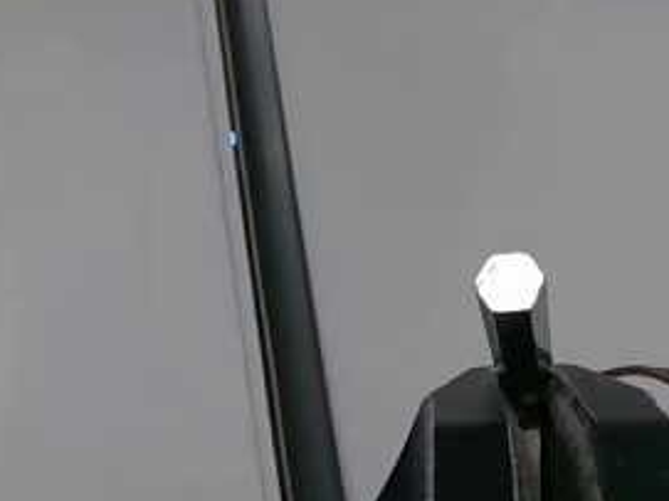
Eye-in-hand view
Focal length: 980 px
the key at <512, 304> depth from viewpoint: 89 mm
more distant of the spot at <615, 450> / the spot at <213, 201>: The spot at <213, 201>
the spot at <285, 173> depth value: 841 mm
the spot at <265, 25> depth estimate: 857 mm
